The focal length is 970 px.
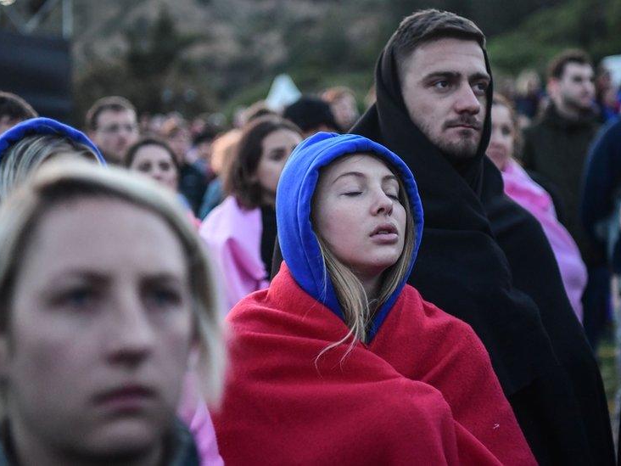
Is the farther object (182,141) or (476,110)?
(182,141)

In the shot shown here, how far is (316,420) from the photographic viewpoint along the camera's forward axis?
271cm

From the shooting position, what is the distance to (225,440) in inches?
110

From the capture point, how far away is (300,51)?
6090cm

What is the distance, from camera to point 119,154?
7457 mm

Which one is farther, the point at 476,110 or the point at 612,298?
the point at 612,298

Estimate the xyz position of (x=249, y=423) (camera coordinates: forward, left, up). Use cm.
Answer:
(277, 17, -54)

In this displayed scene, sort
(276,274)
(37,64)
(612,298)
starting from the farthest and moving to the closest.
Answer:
(37,64)
(612,298)
(276,274)

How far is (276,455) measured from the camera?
270 centimetres

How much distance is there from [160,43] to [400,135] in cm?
4360

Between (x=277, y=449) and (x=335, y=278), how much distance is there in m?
0.55

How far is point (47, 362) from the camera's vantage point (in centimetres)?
148

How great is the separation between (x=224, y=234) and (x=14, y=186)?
8.17 ft

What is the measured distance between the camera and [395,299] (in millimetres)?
2999

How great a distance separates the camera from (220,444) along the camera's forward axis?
2793 millimetres

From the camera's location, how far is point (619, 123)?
6.54 m

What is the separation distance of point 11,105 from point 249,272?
1.63 metres

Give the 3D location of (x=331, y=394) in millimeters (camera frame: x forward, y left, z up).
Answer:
(2710, -58, -449)

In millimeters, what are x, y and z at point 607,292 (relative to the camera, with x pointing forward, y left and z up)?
(7432, -2282, -456)

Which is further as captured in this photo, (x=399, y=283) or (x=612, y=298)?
(x=612, y=298)

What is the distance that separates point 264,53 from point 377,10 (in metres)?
8.67

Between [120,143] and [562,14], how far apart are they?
36.2 meters

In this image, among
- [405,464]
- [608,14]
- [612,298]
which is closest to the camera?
[405,464]
